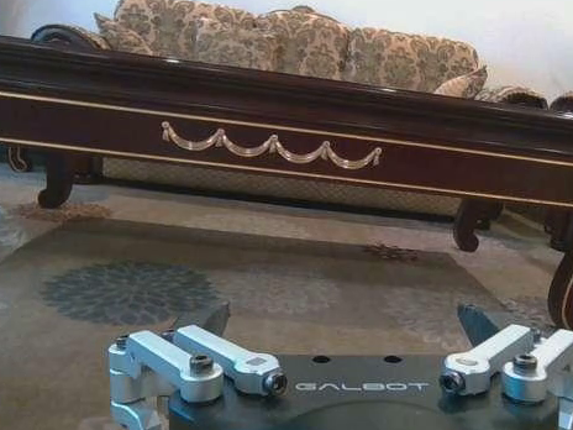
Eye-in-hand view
How far back from the lens is point (x=104, y=183)?
=> 7.2 feet
Find the depth of point (x=398, y=182).
=> 3.3 feet
closer to camera: point (x=131, y=303) or point (x=560, y=27)?
=> point (x=131, y=303)
